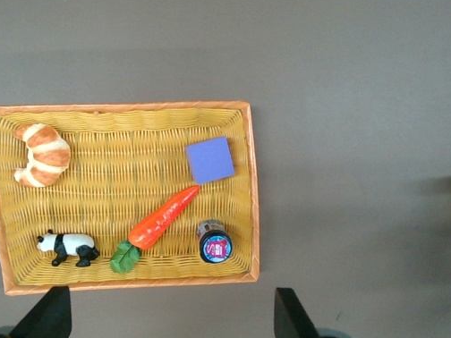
the basket at pixel (129, 162) less than 24 cm from the end effector fingertips
(yes/no)

No

